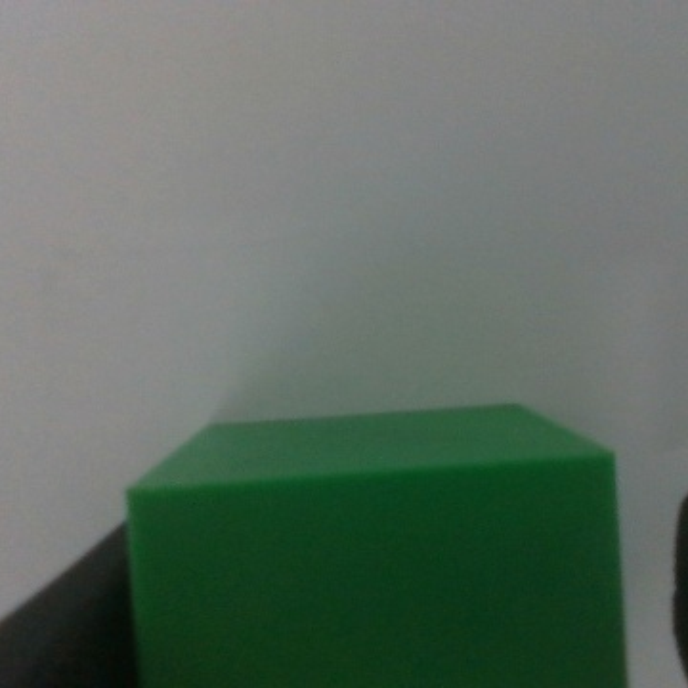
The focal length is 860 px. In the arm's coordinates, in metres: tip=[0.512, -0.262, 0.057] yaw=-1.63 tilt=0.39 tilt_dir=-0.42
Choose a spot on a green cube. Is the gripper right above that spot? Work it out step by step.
Green cube: pixel (373, 555)
Going straight down, the gripper lands at: (441, 569)
Offset right in the picture ≈ -0.012 m
Offset up in the picture ≈ 0.008 m
Picture right, in the arm's axes = (cos(yaw), sin(yaw)) = (cos(-1.63), sin(-1.63)) = (-0.059, -0.998)
Picture up, in the arm's axes = (-sin(yaw), cos(yaw)) = (0.998, -0.059)
Move = offset right × picture right + offset up × picture up = -0.012 × (-0.059, -0.998) + 0.008 × (0.998, -0.059) = (0.009, 0.012) m
Goal = tip + move = (0.512, -0.262) + (0.009, 0.012) = (0.521, -0.250) m
Length of the move = √(0.009² + 0.012²) = 0.015 m
Lined up (within 0.02 m)? 0.015 < 0.02, so yes
